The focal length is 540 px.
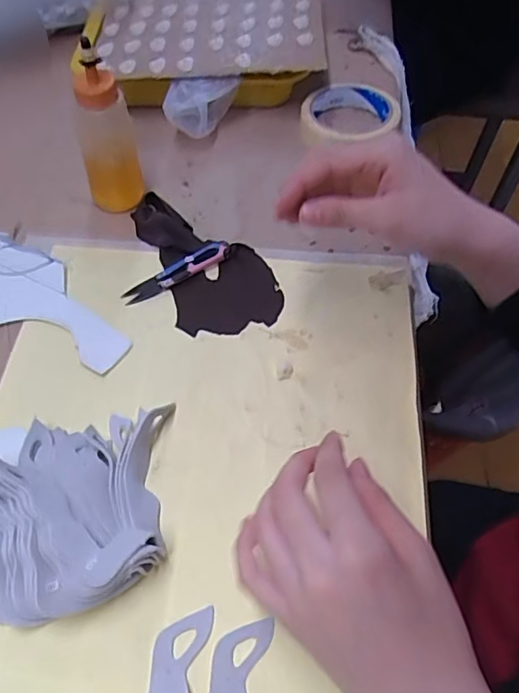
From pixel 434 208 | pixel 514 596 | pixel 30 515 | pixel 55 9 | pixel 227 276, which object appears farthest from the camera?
pixel 55 9

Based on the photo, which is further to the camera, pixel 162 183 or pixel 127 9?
pixel 127 9

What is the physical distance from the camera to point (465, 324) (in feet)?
3.39

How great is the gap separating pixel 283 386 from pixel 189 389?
70 millimetres

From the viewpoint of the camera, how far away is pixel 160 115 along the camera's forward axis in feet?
1.95

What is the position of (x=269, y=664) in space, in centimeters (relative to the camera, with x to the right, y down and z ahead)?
(0.6, 18.4, 29.6)

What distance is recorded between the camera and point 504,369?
89.9cm

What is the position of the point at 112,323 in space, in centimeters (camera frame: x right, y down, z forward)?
(-12.0, -1.8, 43.2)

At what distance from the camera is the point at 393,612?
0.723ft

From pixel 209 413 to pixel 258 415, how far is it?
0.04 meters

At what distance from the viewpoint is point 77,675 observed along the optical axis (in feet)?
0.94

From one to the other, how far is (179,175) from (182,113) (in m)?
0.06

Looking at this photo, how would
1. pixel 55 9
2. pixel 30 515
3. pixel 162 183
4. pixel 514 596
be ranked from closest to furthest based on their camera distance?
pixel 30 515 → pixel 514 596 → pixel 162 183 → pixel 55 9

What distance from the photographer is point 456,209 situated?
355 millimetres

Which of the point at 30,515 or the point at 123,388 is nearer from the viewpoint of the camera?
the point at 30,515

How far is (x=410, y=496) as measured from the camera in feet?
1.18

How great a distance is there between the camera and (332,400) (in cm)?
40.2

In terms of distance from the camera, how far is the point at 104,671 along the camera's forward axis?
28.8 cm

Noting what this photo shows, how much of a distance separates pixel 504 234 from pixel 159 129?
373 mm

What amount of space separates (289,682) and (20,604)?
0.16 m

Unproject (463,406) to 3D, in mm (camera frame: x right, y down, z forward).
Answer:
(314, 97, 860)

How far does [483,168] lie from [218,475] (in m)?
1.35
